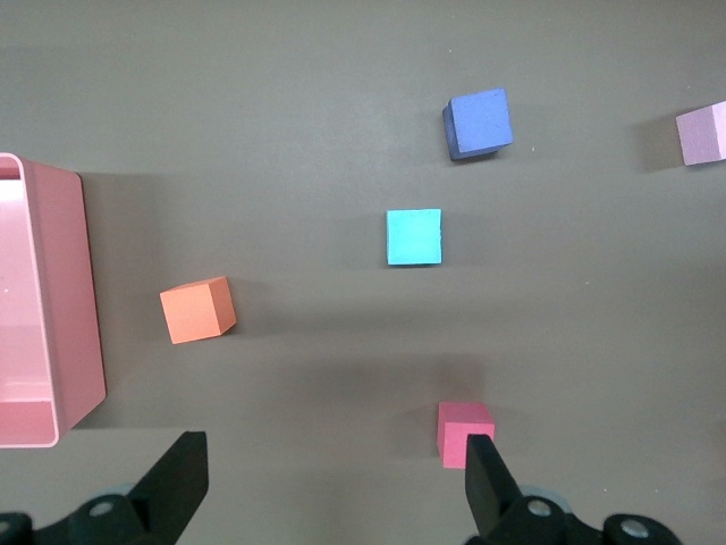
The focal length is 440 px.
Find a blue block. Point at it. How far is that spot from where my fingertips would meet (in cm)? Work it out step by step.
Where the fingertips would meet: at (339, 443), depth ~ 16.4 cm
Blue block: at (478, 125), depth ~ 47.0 cm
Forward = object depth - fingertip depth = 47.0 - 16.4 = 30.6 cm
Right of the fingertips ~ 13.0 cm
Down from the fingertips ~ -22.5 cm
Distance = sqrt(forward**2 + right**2 + down**2) = sqrt(30.6**2 + 13.0**2 + (-22.5)**2) = 40.1 cm
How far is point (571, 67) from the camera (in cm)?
51.7
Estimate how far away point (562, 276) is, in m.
0.551
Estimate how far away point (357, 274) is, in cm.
55.7
